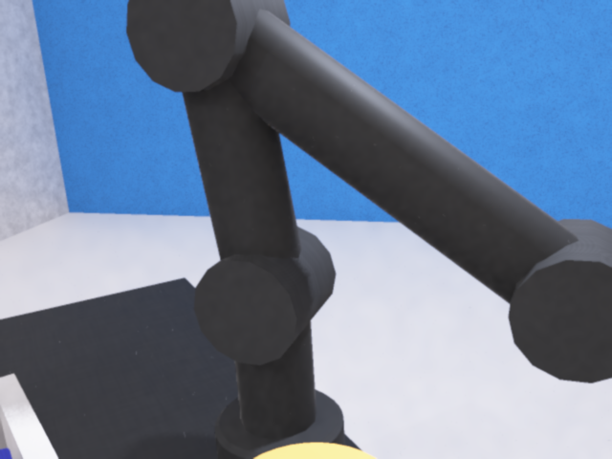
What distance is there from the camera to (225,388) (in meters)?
0.59

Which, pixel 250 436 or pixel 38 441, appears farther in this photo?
pixel 250 436

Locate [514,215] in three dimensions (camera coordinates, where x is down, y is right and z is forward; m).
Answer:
(-0.008, 0.122, 0.367)

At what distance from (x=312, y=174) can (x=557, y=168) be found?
50.57 inches

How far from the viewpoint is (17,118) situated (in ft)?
12.07

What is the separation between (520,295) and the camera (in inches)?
14.17

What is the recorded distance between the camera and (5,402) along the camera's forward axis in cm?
36.5

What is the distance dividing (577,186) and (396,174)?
10.028 ft

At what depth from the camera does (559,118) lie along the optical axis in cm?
306.3

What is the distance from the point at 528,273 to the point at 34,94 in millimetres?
3963

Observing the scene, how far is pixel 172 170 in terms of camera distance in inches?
149.92

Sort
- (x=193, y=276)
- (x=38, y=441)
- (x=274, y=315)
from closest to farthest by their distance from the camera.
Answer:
(x=38, y=441) → (x=274, y=315) → (x=193, y=276)

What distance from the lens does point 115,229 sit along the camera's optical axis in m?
3.69

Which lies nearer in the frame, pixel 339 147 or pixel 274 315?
pixel 339 147

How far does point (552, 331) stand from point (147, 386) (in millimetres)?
394

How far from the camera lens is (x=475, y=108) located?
3169 mm

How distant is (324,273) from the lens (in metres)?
0.46

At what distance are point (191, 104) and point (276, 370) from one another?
7.50 inches

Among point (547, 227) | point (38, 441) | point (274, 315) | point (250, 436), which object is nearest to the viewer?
point (38, 441)

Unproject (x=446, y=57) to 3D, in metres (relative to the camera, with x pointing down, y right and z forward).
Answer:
(-0.859, 0.701, 3.141)

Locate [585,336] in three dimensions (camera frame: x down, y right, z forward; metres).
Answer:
(0.060, 0.157, 0.353)

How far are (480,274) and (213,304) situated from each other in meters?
0.17
